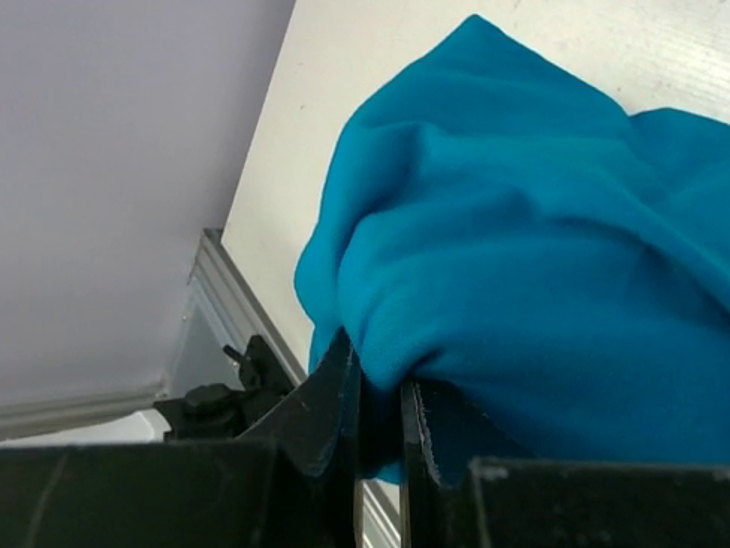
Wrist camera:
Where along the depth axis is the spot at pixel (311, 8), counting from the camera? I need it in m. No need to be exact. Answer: 0.62 m.
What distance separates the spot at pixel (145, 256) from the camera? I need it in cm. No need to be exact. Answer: 80 cm.
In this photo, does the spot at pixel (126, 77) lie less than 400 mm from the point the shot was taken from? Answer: No.
